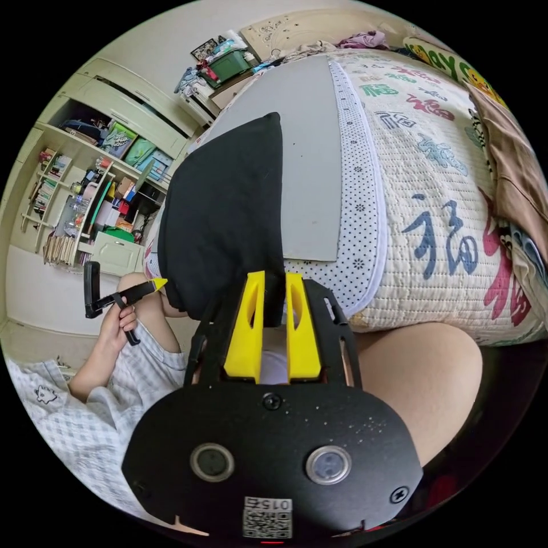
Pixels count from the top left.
Question: Is the camera more than 0.4 metres away from the spot at pixel x=214, y=266?
Answer: No.

Question: What distance separates the spot at pixel x=374, y=226 from the camera? Tell me briefly.
Answer: Roughly 0.141 metres from the viewpoint.

Question: Which is closer to the camera if you compare the spot at pixel x=220, y=349 and the spot at pixel x=133, y=249? Tell me briefly.
Answer: Going with the spot at pixel x=220, y=349.

Question: Please compare the spot at pixel x=273, y=221 and the spot at pixel x=291, y=157 and say which is nearer to the camera. Tell me briefly.
Answer: The spot at pixel x=273, y=221 is closest.

Question: Compute the depth of the spot at pixel x=306, y=258 in camera coordinates. Tell me briefly.
Answer: It's roughly 0.160 metres from the lens.

Question: Distance from the spot at pixel x=133, y=249 to the spot at pixel x=214, y=266? Tell me briefly.
Answer: Estimated: 1.952 metres.

